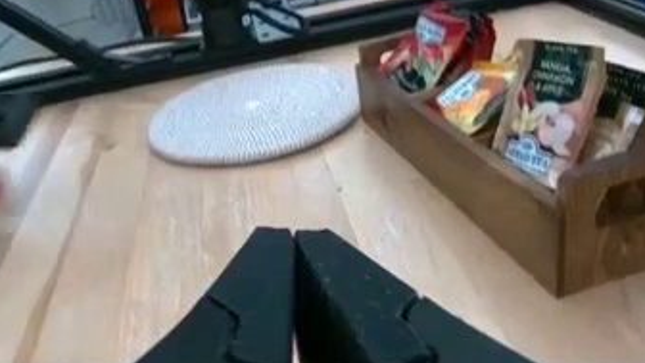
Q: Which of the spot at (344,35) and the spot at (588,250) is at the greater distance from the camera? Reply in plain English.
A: Of the pair the spot at (344,35) and the spot at (588,250), the one farther out is the spot at (344,35).
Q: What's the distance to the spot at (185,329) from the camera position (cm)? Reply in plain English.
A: The spot at (185,329) has a depth from the camera of 6.7 cm.
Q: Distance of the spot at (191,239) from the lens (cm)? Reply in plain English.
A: The camera depth at the spot at (191,239) is 40.4 cm.
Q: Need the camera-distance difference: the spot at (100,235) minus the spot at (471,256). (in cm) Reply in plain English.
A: Subtracting the depth of the spot at (471,256) from that of the spot at (100,235) gives 6.1 cm.
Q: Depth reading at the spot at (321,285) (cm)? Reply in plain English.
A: The distance from the camera to the spot at (321,285) is 8.4 cm.
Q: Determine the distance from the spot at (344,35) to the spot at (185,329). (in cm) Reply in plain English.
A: The direct distance between the spot at (344,35) and the spot at (185,329) works out to 66.9 cm.
